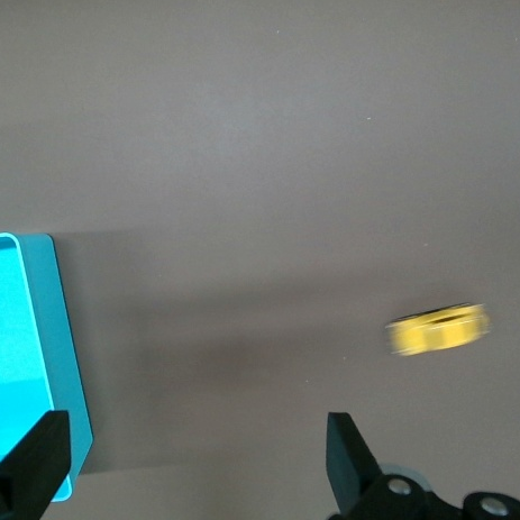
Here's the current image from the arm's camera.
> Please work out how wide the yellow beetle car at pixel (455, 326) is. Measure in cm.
5.0 cm.
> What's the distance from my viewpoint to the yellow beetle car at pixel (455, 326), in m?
0.543 m.
